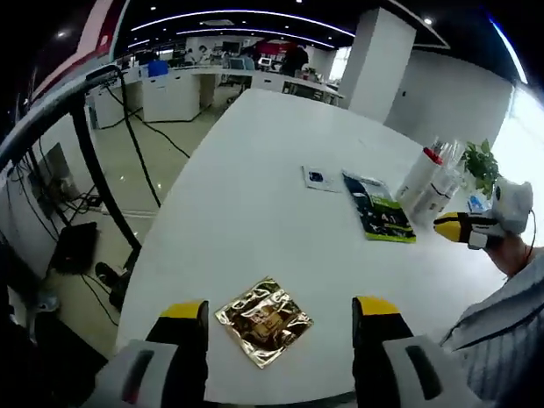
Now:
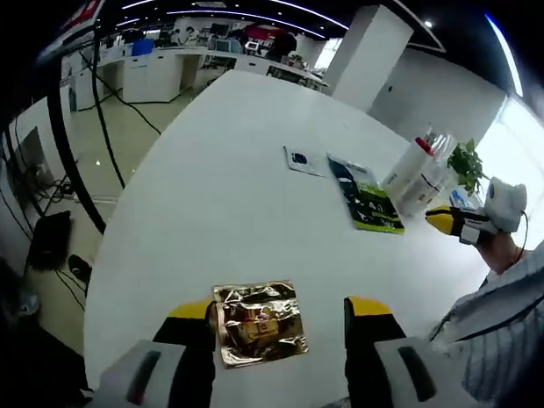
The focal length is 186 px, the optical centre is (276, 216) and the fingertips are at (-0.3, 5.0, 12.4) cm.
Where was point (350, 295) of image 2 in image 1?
[359, 296]
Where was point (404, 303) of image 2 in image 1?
[415, 309]
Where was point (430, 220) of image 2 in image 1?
[438, 229]
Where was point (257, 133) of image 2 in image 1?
[276, 154]
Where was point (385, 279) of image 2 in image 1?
[396, 286]
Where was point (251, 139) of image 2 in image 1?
[271, 160]
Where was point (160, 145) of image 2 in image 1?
[188, 169]
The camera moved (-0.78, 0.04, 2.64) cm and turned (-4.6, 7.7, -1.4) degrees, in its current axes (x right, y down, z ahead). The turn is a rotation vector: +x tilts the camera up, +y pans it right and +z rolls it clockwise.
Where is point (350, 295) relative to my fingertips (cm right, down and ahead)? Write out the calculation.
Match in image 1: (359, 296)
Lens distortion: too large to triangulate
Depth ~ 15.2 cm
Right of the camera ~ 6.9 cm
Down from the camera ~ 7.3 cm
Offset = (right, down, depth) - fingertips = (6.9, 7.3, 15.2) - (-0.3, 5.0, 12.4) = (7.2, 2.3, 2.8) cm
Is that point where the fingertips would close? no
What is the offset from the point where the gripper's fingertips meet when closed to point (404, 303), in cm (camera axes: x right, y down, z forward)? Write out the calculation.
Match in image 1: (415, 309)
Lens distortion: too large to triangulate
Depth ~ 16.2 cm
Right of the camera ~ 15.1 cm
Down from the camera ~ 10.2 cm
Offset = (right, down, depth) - fingertips = (15.1, 10.2, 16.2) - (-0.3, 5.0, 12.4) = (15.4, 5.2, 3.8) cm
Is that point where the fingertips would close? no
